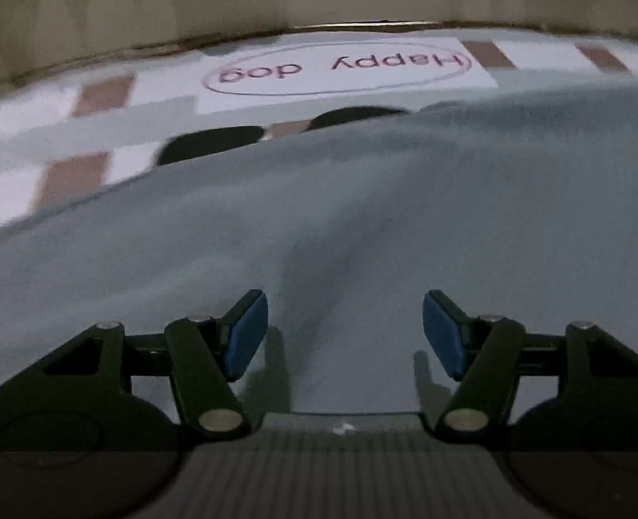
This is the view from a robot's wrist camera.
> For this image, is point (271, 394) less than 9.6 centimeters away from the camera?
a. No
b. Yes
a
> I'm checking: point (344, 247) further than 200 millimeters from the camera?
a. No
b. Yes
b
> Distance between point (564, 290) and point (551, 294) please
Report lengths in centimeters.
1.1 centimeters.
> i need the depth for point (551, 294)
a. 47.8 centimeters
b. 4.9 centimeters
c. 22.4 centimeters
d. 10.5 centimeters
c
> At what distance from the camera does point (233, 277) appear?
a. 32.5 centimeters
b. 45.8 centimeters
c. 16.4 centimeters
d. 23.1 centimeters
d
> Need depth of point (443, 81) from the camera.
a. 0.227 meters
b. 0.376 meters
b
